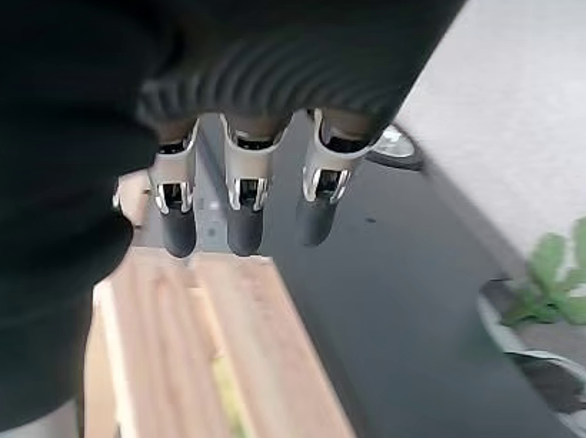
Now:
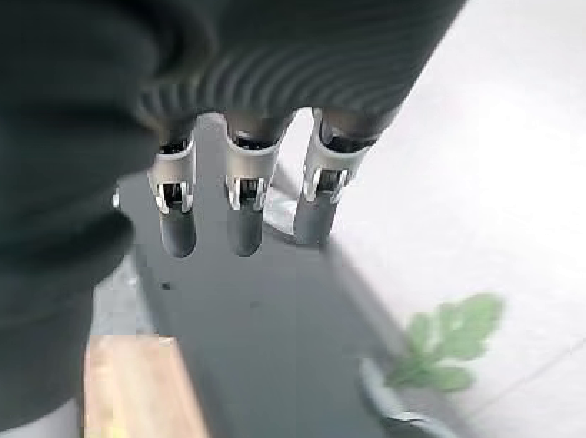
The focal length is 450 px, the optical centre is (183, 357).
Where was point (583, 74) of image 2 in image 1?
out of view
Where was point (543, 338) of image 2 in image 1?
out of view
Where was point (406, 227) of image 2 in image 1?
[531, 131]
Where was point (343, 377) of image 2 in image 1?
[462, 308]
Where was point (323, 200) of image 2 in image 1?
on the gripper
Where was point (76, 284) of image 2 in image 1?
on the gripper
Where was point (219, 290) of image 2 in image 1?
hidden
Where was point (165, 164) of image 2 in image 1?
on the gripper
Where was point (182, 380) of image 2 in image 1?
[285, 302]
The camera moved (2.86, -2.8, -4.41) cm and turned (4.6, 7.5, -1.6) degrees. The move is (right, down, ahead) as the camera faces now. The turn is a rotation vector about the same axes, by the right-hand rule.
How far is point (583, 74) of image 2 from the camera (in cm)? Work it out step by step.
Match in image 1: out of view, so can't triangulate
Estimated depth ≈ 48.3 cm
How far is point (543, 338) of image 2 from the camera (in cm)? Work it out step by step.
Match in image 1: out of view, so can't triangulate
Estimated depth ≈ 52.1 cm
